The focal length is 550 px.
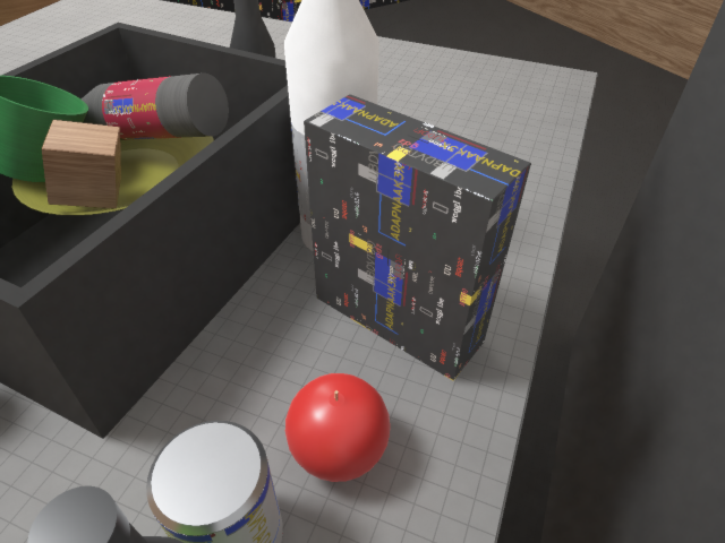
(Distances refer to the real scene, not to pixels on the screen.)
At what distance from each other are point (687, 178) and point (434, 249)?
54.7 cm

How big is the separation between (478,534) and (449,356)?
0.484 feet

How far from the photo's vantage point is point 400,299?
0.496 metres

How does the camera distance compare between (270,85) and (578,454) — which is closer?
(270,85)

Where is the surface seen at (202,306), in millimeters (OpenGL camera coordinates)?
(-160, -34, -544)

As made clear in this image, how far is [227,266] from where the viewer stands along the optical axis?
0.562 meters

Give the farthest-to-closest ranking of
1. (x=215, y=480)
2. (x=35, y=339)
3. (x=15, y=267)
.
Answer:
(x=15, y=267), (x=35, y=339), (x=215, y=480)

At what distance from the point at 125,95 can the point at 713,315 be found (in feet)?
2.040

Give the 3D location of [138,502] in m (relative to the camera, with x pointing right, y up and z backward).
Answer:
(-0.177, -0.183, -0.433)

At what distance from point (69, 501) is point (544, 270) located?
0.535 metres

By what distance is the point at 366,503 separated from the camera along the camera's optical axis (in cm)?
43.4

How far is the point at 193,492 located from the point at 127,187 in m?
0.358

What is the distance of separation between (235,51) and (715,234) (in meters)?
0.578

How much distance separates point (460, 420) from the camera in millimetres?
487

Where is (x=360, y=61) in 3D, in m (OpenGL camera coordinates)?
(-0.002, 0.186, -0.485)

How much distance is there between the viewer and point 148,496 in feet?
1.079

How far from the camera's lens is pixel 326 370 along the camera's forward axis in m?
0.524

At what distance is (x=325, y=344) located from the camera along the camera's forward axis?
547mm

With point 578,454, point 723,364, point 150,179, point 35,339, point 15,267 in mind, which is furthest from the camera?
point 578,454

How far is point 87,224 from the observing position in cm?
67.2

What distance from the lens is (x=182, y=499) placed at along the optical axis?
325 millimetres
